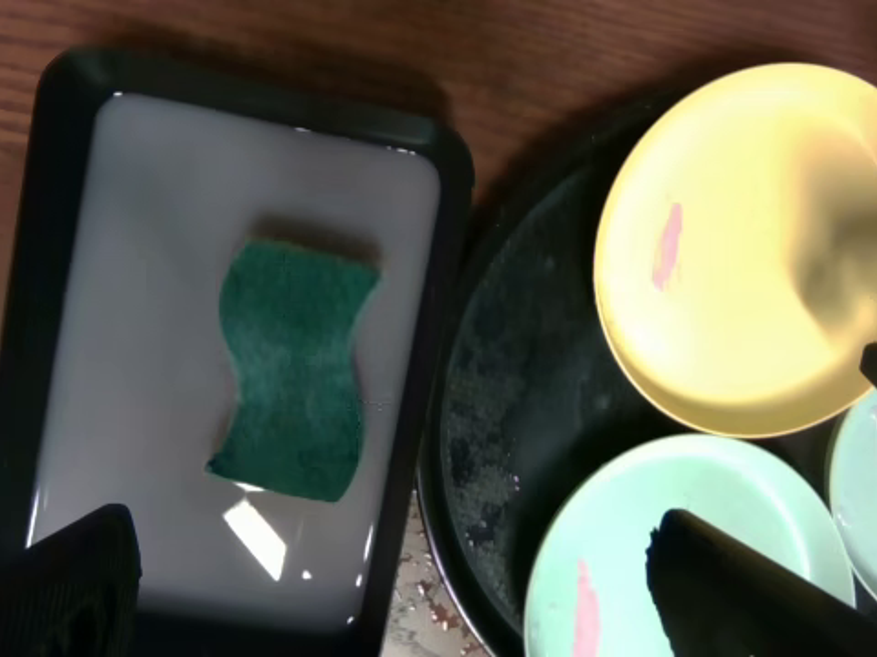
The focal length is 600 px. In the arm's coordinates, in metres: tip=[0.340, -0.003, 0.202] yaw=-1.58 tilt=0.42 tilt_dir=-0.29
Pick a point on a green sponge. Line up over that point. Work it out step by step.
Green sponge: pixel (295, 291)
Where the gripper would land: (344, 380)
Offset right in the picture ≈ -0.022 m
Offset up in the picture ≈ 0.042 m
Picture right, in the arm's axes = (cos(yaw), sin(yaw)) = (cos(-1.58), sin(-1.58)) = (-0.009, -1.000)
Picture up, in the arm's axes = (-sin(yaw), cos(yaw)) = (1.000, -0.009)
Move = offset right × picture right + offset up × picture up = -0.022 × (-0.009, -1.000) + 0.042 × (1.000, -0.009) = (0.042, 0.022) m
Goal = tip + move = (0.340, -0.003) + (0.042, 0.022) = (0.382, 0.019) m
Distance to move = √(0.042² + 0.022²) = 0.047 m
Lined up before the move (within 0.02 m)? 0.047 ≥ 0.02, so no
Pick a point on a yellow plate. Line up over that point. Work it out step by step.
Yellow plate: pixel (770, 252)
Where the gripper would land: (344, 380)
Offset right in the picture ≈ 0.226 m
Offset up in the picture ≈ 0.066 m
Picture right, in the arm's axes = (cos(yaw), sin(yaw)) = (cos(-1.58), sin(-1.58)) = (-0.009, -1.000)
Picture up, in the arm's axes = (-sin(yaw), cos(yaw)) = (1.000, -0.009)
Move = offset right × picture right + offset up × picture up = 0.226 × (-0.009, -1.000) + 0.066 × (1.000, -0.009) = (0.064, -0.227) m
Goal = tip + move = (0.340, -0.003) + (0.064, -0.227) = (0.404, -0.230) m
Distance to move = √(0.064² + (-0.227)²) = 0.236 m
Lined up before the move (within 0.02 m)? 0.236 ≥ 0.02, so no
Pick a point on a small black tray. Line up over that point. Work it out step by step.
Small black tray: pixel (539, 409)
Where the gripper would land: (344, 380)
Offset right in the picture ≈ 0.104 m
Offset up in the picture ≈ -0.019 m
Picture right, in the arm's axes = (cos(yaw), sin(yaw)) = (cos(-1.58), sin(-1.58)) = (-0.009, -1.000)
Picture up, in the arm's axes = (-sin(yaw), cos(yaw)) = (1.000, -0.009)
Move = offset right × picture right + offset up × picture up = 0.104 × (-0.009, -1.000) + (-0.019) × (1.000, -0.009) = (-0.020, -0.104) m
Goal = tip + move = (0.340, -0.003) + (-0.020, -0.104) = (0.320, -0.107) m
Distance to move = √((-0.020)² + (-0.104)²) = 0.106 m
Lined up before the move (within 0.02 m)? 0.106 ≥ 0.02, so no
